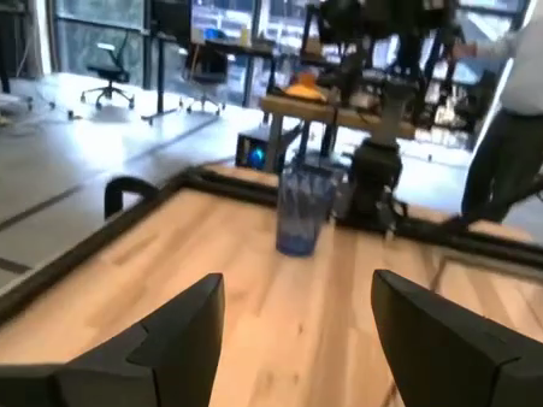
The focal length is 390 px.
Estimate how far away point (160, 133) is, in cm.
393.5
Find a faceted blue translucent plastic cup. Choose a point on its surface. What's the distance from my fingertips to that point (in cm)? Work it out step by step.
Where the fingertips would meet: at (296, 288), depth ≈ 11.0 cm
Faceted blue translucent plastic cup: at (306, 187), depth ≈ 59.8 cm
Forward = object depth - fingertip depth = 59.8 - 11.0 = 48.8 cm
Right of the fingertips ≈ 6.0 cm
Down from the fingertips ≈ -7.0 cm
Distance = √(forward² + right² + down²) = √(48.8² + 6.0² + (-7.0)²) = 49.7 cm
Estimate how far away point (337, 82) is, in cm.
220.1
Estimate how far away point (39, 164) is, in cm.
283.9
